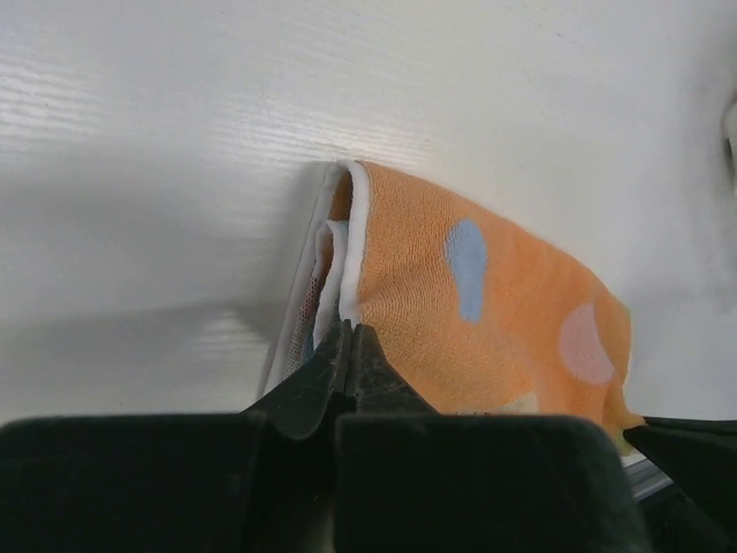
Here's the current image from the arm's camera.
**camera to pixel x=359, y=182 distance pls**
~0.174 m

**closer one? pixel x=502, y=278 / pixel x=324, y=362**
Pixel x=324, y=362

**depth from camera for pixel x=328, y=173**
~0.187 m

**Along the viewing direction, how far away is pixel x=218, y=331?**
~0.177 m

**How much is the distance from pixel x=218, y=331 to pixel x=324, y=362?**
~0.088 m

